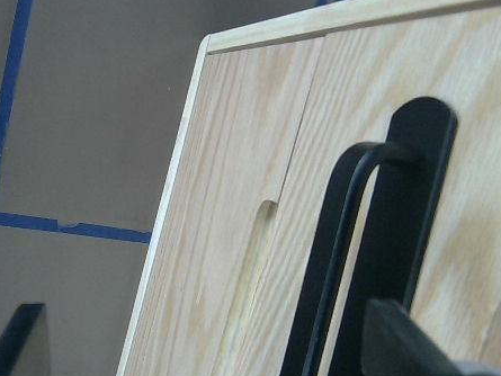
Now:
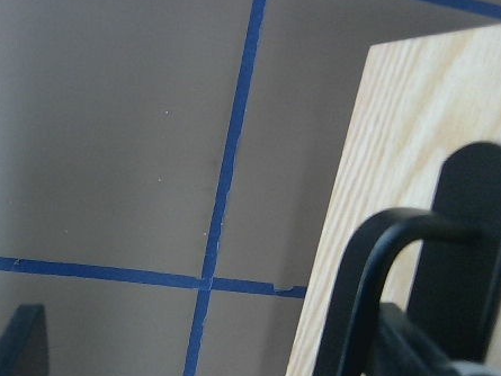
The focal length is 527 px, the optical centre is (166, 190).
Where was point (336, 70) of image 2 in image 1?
[119, 8]
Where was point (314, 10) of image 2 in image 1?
out of view
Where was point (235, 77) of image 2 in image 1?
[14, 3]
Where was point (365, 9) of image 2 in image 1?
out of view
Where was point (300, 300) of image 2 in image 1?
[85, 237]
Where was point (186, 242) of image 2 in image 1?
out of view
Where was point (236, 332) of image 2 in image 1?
[18, 269]
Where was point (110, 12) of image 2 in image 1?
out of view
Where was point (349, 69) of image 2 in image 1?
[132, 9]
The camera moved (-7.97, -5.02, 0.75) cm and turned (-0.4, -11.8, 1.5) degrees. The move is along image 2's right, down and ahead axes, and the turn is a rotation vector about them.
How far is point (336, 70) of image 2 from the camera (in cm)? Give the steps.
Match in image 1: (119, 8)
Lens distortion: small
With the camera's turn undone = (119, 8) rotated by (0.4, 11.8, -1.5) degrees = (223, 3)
Disparity in x = 223 − 336 = -113 px
Pixels from centre = 223 − 166 = 57 px
Depth = (focal length × move right − pixels from centre × move ahead) / disparity = (527 × (-7.97) − 57 × 0.75) / (-113) = (-4200.19 − 42.75) / (-113) = -4242.94 / (-113) = 37.5 cm
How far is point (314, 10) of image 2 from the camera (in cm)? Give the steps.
Match in image 1: out of view, so can't triangulate
Estimated depth ≈ 36.7 cm
